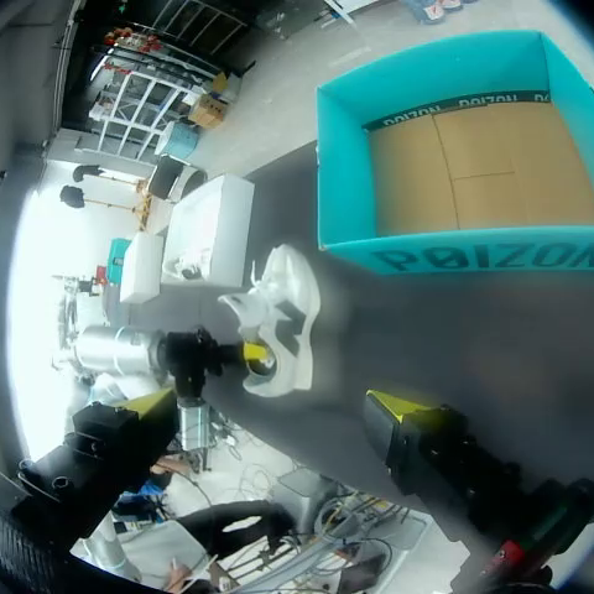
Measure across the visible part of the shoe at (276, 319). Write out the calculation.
Physical size: about 22.5 cm
Edge pixels: (263, 273), (296, 388)
Apparent size = sqrt((296 - 263)^2 + (388 - 273)^2) = 120 px
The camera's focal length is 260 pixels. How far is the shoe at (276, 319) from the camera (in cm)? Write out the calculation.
Distance from the camera = focal length * physical size / apparent size = 260 * 22.5 / 120 = 48.8 cm
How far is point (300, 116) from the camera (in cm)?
170.9
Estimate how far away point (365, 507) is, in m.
0.873
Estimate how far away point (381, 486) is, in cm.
33.2
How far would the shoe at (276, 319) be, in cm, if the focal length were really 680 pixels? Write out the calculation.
Distance from the camera = focal length * physical size / apparent size = 680 * 22.5 / 120 = 127.5 cm
